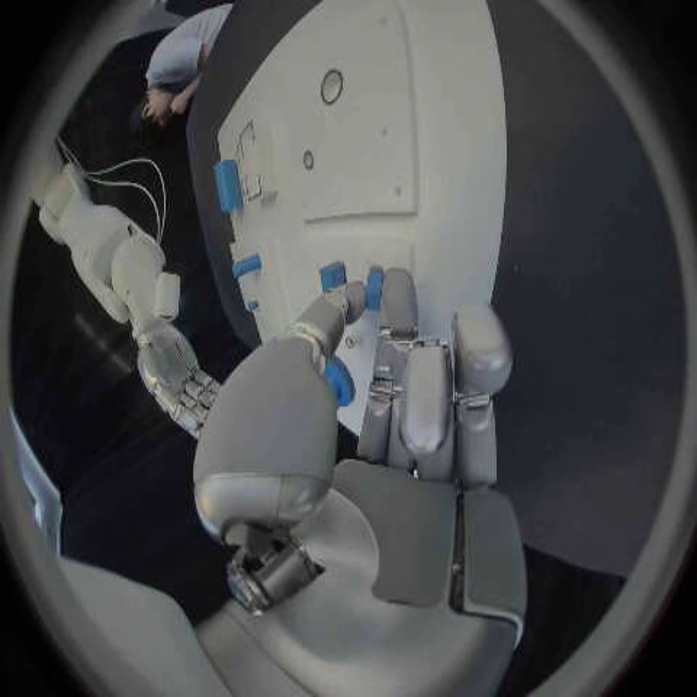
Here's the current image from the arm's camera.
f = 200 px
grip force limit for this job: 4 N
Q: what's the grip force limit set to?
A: 4 N
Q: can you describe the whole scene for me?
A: a grey robot hand with jointed fingers is reaching over a white board that has a few blue pieces on it. another pale robot arm and hand is off to the left, and a person in a light top is at the top left. the surroundings are mostly dark, and the round edge of the lens frames the view.
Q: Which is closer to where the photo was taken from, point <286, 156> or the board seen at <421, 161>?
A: The board seen at <421, 161> is in front.
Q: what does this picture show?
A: a fisheye view of a grey robot hand holding its fingers near small blue parts on a white board, with a second robot arm to the left.
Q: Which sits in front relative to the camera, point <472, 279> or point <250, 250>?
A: I'd say point <472, 279>.
